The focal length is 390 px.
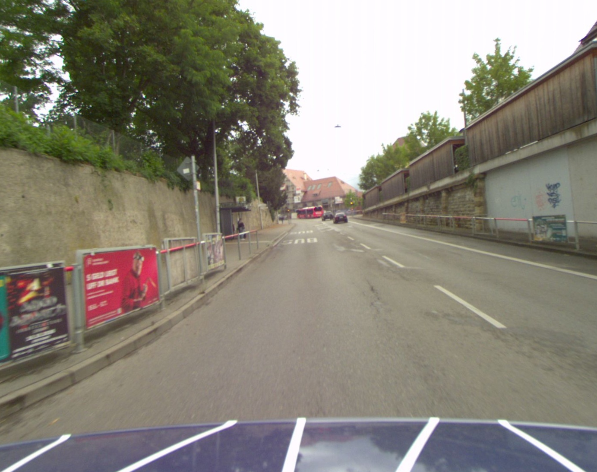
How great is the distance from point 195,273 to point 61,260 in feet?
13.0

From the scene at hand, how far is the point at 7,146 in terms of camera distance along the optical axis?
8.72m

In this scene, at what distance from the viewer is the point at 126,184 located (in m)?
14.5

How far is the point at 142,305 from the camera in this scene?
5917 millimetres

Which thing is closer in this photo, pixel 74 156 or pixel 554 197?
pixel 74 156

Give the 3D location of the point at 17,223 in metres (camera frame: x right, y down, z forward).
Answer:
(-6.24, -0.30, 8.79)

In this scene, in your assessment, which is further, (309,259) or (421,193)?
(421,193)

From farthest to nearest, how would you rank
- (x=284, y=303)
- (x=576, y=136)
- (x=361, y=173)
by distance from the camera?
1. (x=361, y=173)
2. (x=576, y=136)
3. (x=284, y=303)

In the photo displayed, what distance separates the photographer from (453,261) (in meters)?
12.4

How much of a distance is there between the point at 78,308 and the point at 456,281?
300 inches

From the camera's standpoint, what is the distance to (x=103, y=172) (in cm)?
1292

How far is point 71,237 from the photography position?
10664 millimetres

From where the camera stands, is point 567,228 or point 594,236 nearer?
point 594,236

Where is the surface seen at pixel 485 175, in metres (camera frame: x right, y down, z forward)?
(10.33, -3.35, 21.47)

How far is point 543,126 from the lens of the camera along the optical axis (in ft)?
51.3

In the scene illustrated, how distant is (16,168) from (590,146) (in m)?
17.1

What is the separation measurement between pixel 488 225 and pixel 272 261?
13.2 metres

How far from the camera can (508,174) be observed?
19.0 m

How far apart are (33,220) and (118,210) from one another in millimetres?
4280

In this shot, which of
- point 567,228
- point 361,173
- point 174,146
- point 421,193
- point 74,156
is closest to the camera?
point 74,156

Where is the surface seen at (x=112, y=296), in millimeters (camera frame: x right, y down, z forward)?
(-2415, 778, 5167)

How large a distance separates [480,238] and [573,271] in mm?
9066

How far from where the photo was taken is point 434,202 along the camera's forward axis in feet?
97.3
